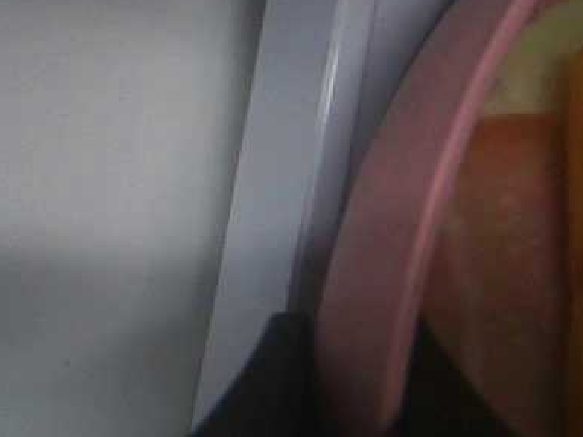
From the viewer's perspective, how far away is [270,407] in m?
0.089

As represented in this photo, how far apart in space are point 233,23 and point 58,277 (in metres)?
0.071

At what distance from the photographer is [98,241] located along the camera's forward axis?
0.172m

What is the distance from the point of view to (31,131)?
16.3cm

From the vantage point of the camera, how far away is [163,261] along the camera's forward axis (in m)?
0.180

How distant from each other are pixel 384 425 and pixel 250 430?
16 millimetres

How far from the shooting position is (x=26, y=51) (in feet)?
0.528

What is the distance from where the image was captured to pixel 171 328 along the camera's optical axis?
0.182m

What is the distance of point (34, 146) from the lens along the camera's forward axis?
0.536 ft

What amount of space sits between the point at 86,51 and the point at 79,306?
0.183 feet

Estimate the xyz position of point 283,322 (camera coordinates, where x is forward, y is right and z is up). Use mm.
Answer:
(112, -1, -15)

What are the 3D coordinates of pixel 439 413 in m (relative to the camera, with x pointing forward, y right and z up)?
(0.086, 0.017, -0.022)

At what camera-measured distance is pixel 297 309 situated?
126 mm

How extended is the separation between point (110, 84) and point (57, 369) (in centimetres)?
6.3

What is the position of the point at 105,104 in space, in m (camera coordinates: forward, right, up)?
(0.170, -0.041, 0.025)

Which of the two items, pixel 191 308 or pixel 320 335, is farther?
pixel 191 308

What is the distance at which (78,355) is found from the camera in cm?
17.2

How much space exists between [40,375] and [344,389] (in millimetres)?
96

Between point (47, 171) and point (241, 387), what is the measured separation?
0.091 m
